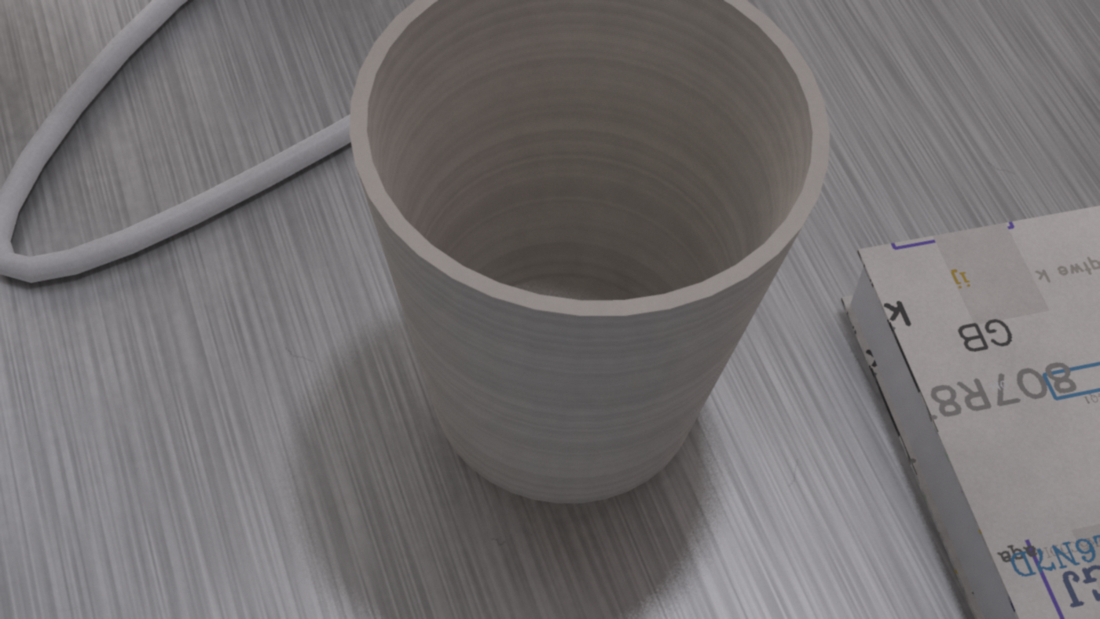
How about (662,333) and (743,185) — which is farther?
(743,185)

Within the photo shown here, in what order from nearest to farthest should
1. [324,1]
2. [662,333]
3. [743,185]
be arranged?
[662,333] → [743,185] → [324,1]

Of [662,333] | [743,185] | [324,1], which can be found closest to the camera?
[662,333]

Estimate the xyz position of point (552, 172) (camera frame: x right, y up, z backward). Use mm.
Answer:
(1, 29, -337)

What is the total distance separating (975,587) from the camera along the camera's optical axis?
0.32 m

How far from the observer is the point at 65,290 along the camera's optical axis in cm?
35.9

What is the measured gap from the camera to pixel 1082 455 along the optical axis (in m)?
0.32

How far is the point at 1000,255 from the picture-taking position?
1.150 ft

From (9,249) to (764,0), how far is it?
0.20 meters

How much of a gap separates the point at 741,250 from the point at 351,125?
8.5cm

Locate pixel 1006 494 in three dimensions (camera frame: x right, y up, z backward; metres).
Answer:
(0.091, -0.037, -0.317)

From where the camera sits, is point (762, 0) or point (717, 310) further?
point (762, 0)

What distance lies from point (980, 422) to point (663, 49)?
101 mm

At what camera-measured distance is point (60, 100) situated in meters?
0.38

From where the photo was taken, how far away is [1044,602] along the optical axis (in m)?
0.30

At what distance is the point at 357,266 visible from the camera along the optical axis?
366mm

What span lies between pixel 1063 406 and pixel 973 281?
34 mm

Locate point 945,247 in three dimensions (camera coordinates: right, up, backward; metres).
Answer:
(0.088, 0.014, -0.351)

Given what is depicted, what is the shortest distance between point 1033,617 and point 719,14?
129 mm

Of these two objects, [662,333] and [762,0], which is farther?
[762,0]

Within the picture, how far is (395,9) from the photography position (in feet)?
1.35

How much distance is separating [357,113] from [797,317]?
0.13m

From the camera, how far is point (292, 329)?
35.5 cm
